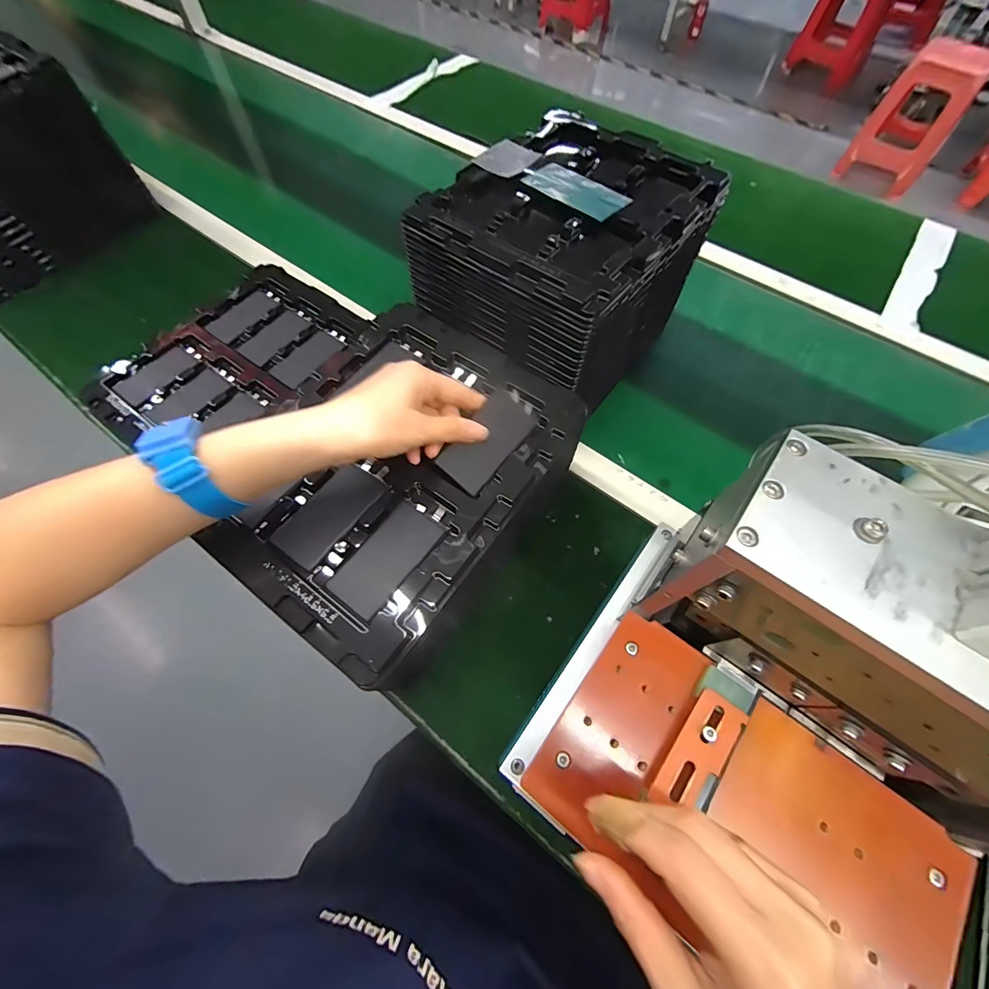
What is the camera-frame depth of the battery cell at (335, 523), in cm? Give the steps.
Edges: (371, 474), (287, 557)
True size across the line of sight ≈ 9.0 cm
Size in the image = √((371 - 287)² + (557 - 474)²) = 118 px
Focal length ≈ 420 px
Distance = focal length × true size / size in the image = 420 × 9.0 / 118 = 32.0 cm
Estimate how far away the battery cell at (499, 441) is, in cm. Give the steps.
Edges: (520, 399), (449, 480)
True size across the line of sight ≈ 8.6 cm
Size in the image = √((520 - 449)² + (480 - 399)²) = 108 px
Distance = focal length × true size / size in the image = 420 × 8.6 / 108 = 33.4 cm
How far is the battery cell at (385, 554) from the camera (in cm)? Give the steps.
Edges: (425, 515), (345, 606)
True size across the line of sight ≈ 8.8 cm
Size in the image = √((425 - 345)² + (606 - 515)²) = 121 px
Distance = focal length × true size / size in the image = 420 × 8.8 / 121 = 30.5 cm
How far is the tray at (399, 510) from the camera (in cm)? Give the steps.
Edges: (507, 361), (290, 628)
True size across the line of sight ≈ 27.5 cm
Size in the image = √((507 - 290)² + (628 - 361)²) = 344 px
Distance = focal length × true size / size in the image = 420 × 27.5 / 344 = 33.6 cm
